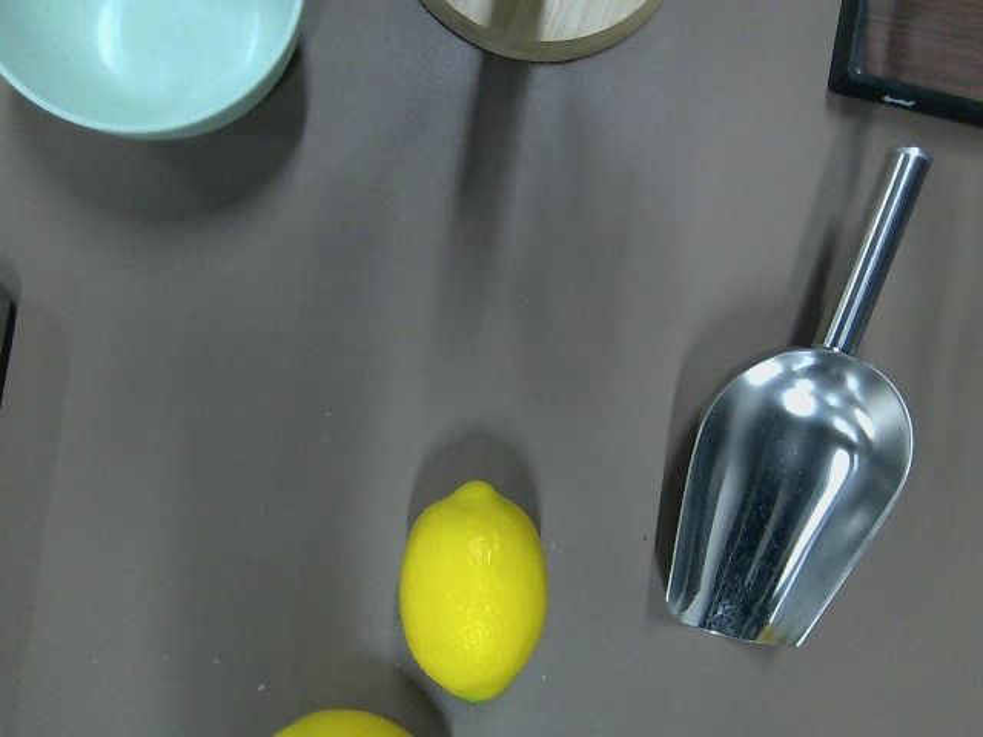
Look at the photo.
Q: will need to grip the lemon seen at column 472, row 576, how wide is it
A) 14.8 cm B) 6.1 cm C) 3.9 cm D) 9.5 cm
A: B) 6.1 cm
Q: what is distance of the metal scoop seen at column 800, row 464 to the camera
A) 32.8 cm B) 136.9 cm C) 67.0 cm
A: A) 32.8 cm
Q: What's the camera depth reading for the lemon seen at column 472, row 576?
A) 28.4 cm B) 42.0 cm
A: A) 28.4 cm
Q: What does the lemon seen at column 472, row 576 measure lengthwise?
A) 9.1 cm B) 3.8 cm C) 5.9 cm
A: A) 9.1 cm
